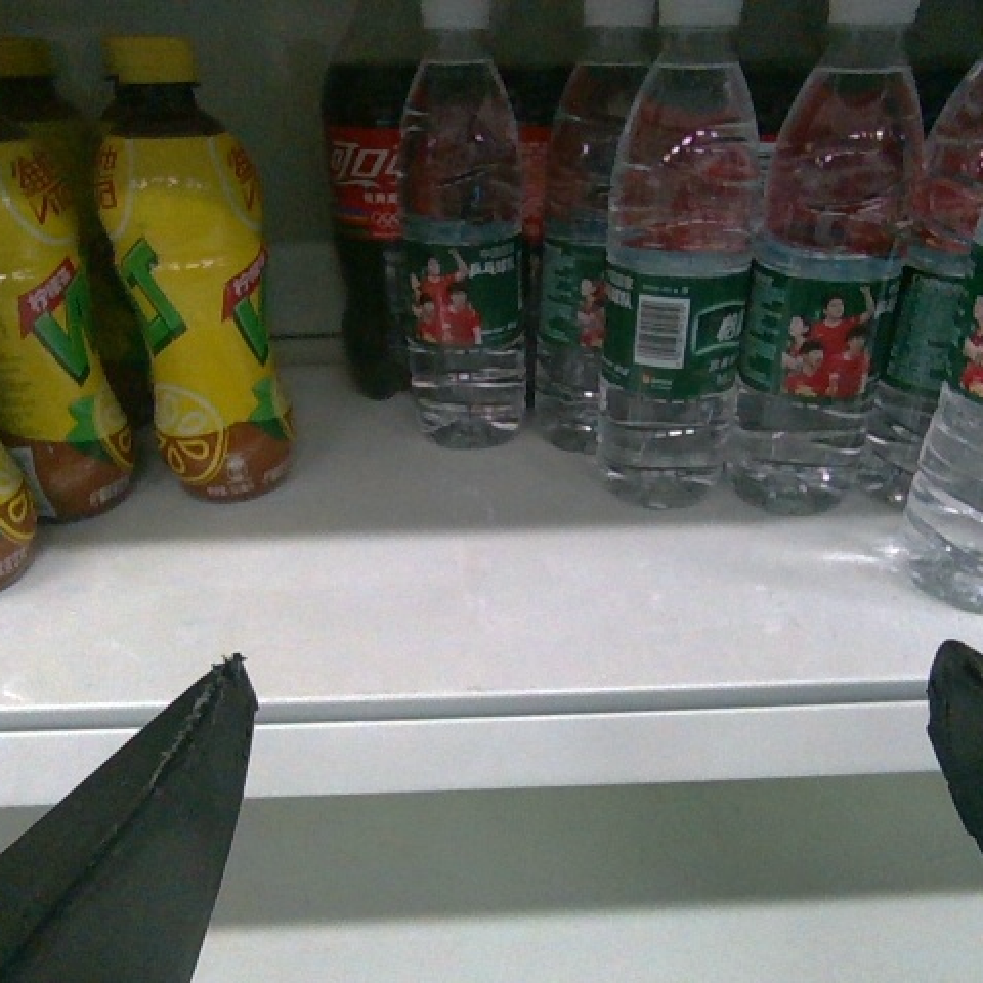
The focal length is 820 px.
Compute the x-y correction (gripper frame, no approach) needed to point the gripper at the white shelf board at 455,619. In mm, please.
left 30mm, down 137mm
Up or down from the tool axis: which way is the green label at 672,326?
down
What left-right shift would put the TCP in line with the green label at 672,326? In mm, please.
right 63mm
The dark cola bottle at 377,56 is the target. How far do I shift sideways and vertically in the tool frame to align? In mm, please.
left 76mm, up 58mm
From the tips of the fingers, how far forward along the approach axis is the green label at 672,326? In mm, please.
~270mm
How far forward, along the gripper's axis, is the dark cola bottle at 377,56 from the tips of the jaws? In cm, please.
~42.4cm
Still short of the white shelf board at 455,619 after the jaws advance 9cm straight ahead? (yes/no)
yes
